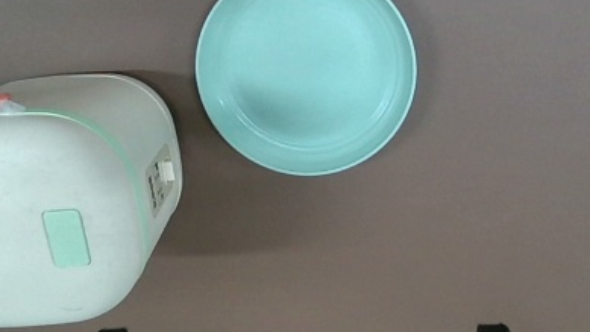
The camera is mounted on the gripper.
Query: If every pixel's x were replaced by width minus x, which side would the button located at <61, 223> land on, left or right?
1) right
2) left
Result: 1) right
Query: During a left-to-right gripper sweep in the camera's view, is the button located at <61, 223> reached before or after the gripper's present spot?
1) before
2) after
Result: 1) before
